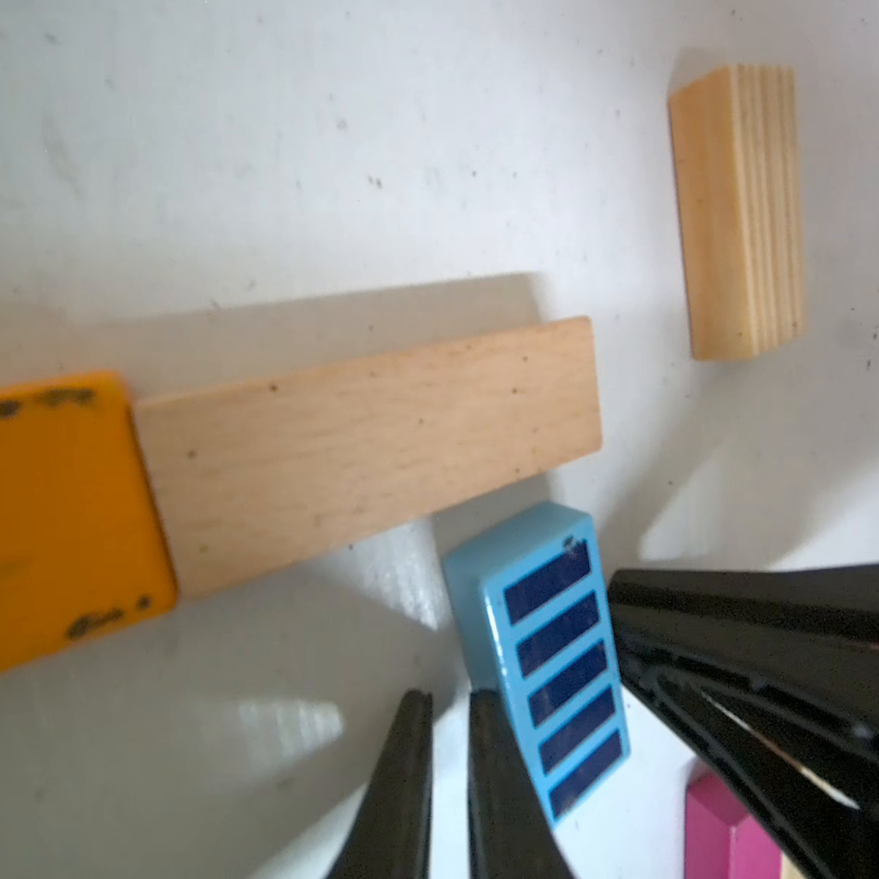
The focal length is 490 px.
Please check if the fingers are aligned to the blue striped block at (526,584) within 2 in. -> Yes
